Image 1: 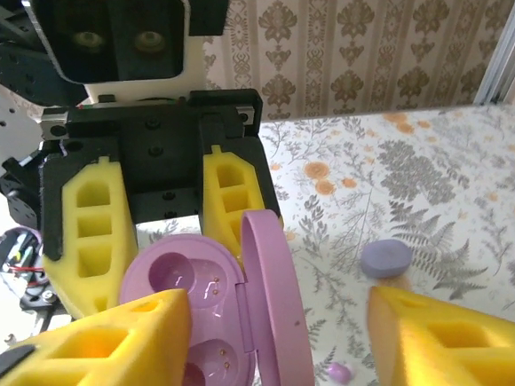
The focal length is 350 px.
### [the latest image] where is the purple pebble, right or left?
Right

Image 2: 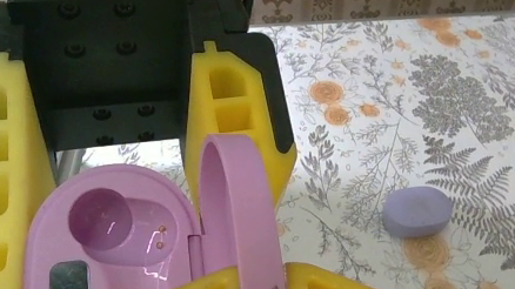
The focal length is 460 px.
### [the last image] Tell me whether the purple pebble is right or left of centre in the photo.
Right

